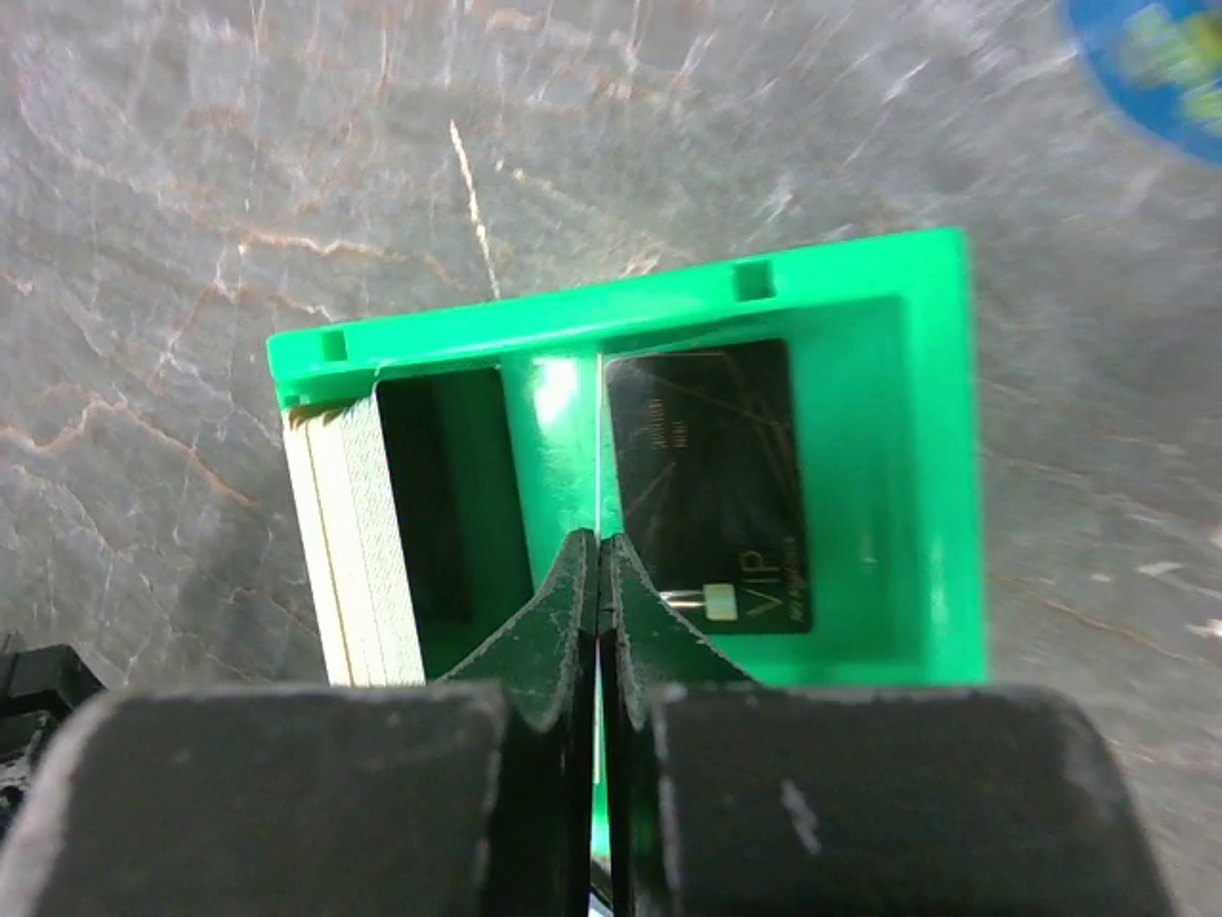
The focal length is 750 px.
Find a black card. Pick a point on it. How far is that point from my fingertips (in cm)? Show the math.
Where the fingertips would meet: pixel (597, 549), depth ~ 14.9 cm
Black card: pixel (707, 480), depth ~ 19.2 cm
Ahead = object depth - fingertip depth = 19.2 - 14.9 = 4.3 cm
Right of the fingertips ~ 2.8 cm
Down from the fingertips ~ -1.3 cm
Straight-line distance = sqrt(ahead**2 + right**2 + down**2) = sqrt(4.3**2 + 2.8**2 + (-1.3)**2) = 5.3 cm
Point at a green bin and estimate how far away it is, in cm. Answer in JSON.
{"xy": [921, 480], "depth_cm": 13.1}
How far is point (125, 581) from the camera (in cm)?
29.4
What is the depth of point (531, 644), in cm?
9.1
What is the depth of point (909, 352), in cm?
12.7
